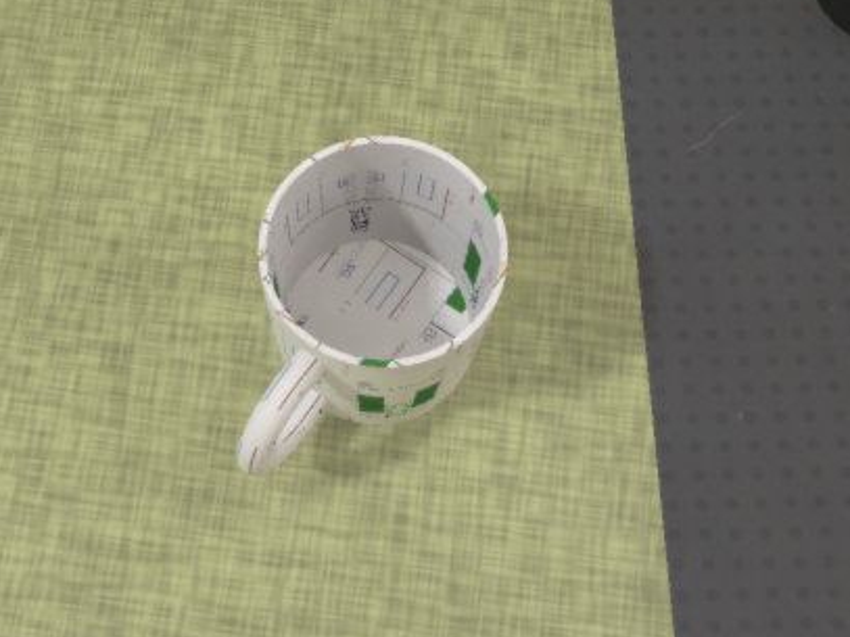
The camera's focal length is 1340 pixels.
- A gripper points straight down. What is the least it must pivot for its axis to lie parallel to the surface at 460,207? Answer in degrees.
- Around 1 deg
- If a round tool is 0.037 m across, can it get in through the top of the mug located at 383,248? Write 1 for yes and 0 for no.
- 1
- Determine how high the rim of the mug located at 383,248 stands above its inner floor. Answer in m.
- Around 0.067 m
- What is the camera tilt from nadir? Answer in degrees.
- Around 20 deg
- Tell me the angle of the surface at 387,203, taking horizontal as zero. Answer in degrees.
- Around 88 deg
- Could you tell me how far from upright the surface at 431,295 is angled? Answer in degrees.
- Around 90 deg
